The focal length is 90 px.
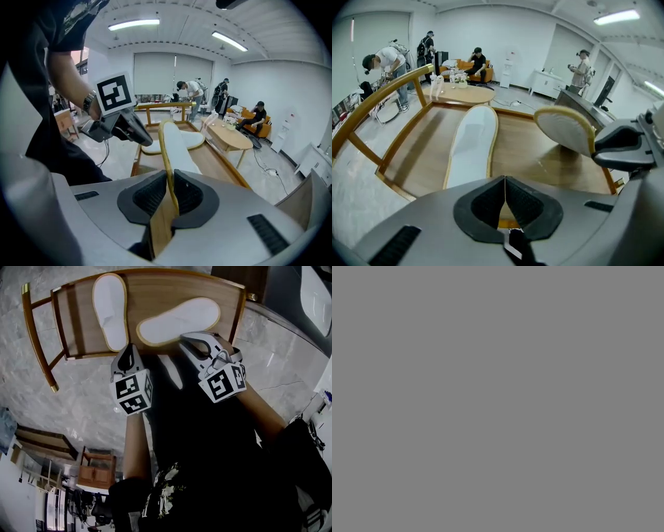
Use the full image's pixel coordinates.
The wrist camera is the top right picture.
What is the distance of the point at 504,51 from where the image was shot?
85.26 inches

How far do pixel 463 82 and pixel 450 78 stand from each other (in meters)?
0.173

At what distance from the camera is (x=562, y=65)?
205.0cm

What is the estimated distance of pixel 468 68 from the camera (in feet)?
8.214

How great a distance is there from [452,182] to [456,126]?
14.8 cm

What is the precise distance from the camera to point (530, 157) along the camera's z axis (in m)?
0.202

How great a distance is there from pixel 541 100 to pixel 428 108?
271.8 centimetres

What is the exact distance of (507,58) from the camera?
2153mm

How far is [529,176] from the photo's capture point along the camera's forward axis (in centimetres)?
16.9

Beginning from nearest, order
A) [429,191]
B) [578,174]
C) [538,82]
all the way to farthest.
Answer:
[429,191], [578,174], [538,82]

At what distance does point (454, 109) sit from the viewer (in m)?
0.282

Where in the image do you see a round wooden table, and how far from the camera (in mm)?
(465, 94), 919 mm

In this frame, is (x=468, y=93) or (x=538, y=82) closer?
(x=468, y=93)

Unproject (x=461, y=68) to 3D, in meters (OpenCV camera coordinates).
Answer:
(-1.249, -2.176, 2.530)

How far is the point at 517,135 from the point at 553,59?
10.989 ft

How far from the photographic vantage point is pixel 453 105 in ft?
0.944

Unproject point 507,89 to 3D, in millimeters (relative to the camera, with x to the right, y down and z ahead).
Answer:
(293, -1354, 2601)

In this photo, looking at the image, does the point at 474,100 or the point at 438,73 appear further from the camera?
the point at 438,73
